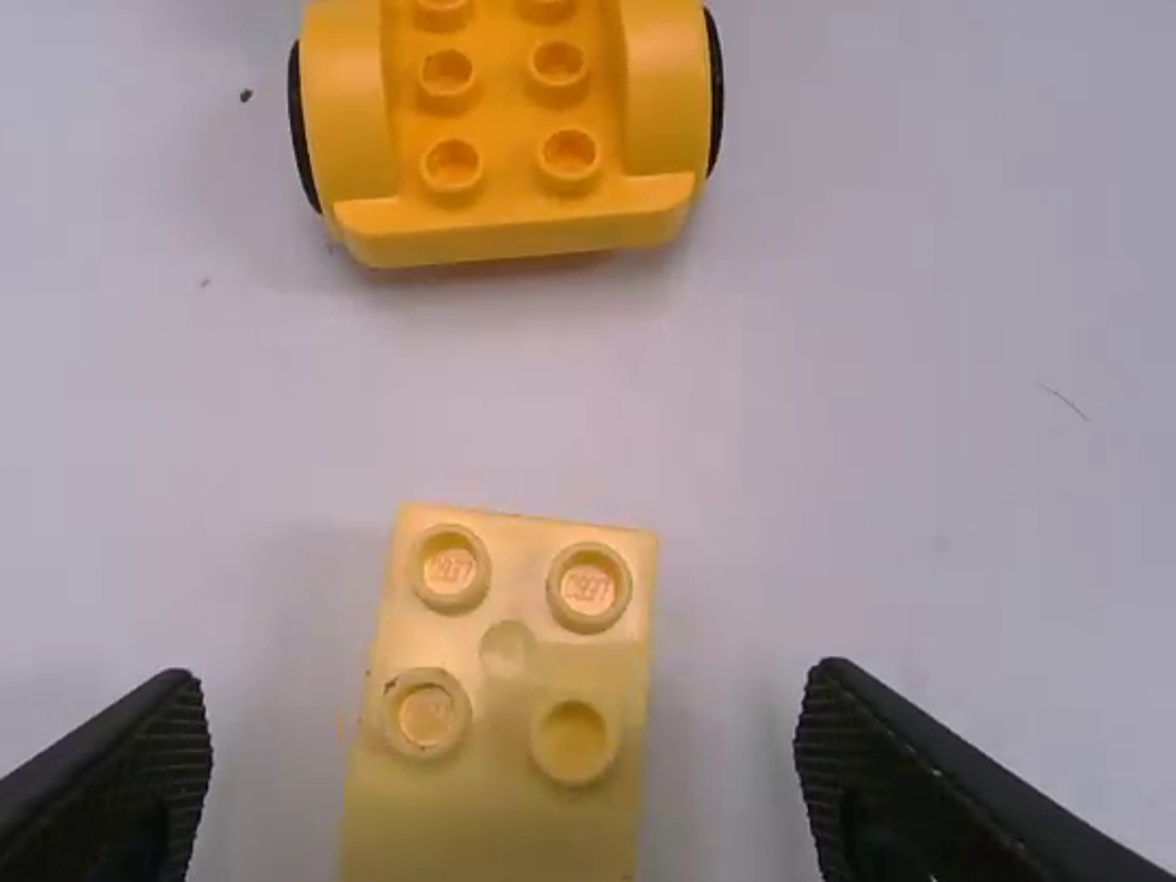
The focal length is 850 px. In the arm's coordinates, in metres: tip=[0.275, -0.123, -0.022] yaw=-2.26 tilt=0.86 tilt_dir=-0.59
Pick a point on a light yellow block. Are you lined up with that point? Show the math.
Light yellow block: pixel (505, 711)
Spot straight below the gripper: (505, 711)
Offset right in the picture ≈ 0.000 m
Offset up in the picture ≈ 0.000 m
Picture right, in the arm's axes = (cos(yaw), sin(yaw)) = (cos(-2.26), sin(-2.26)) = (-0.636, -0.772)
Picture up, in the arm's axes = (-sin(yaw), cos(yaw)) = (0.772, -0.636)
Move = offset right * picture right + offset up * picture up = 0.000 * (-0.636, -0.772) + 0.000 * (0.772, -0.636) = (0.000, 0.000) m
Target = tip + move = (0.275, -0.123) + (0.000, 0.000) = (0.275, -0.123) m
Distance to move = sqrt(0.000^2 + 0.000^2) = 0.000 m
Lined up (within 0.02 m)? 0.000 < 0.02, so yes
